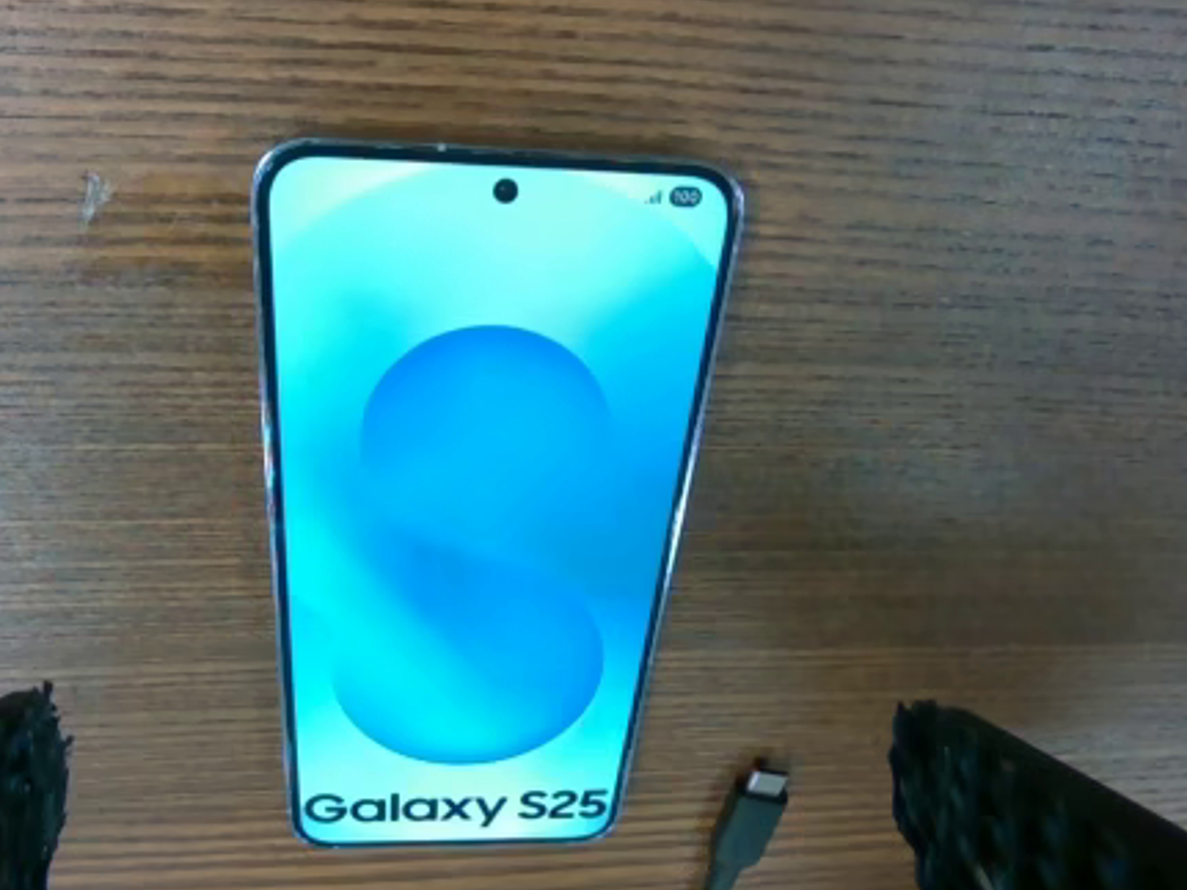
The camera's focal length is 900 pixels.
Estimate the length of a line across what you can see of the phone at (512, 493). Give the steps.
True span: about 7.0 cm
Opposite edges: (268, 493), (684, 493)
Apparent span = 684 - 268 = 416 px
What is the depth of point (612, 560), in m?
0.159
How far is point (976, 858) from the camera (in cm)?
8.5
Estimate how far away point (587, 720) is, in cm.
17.9
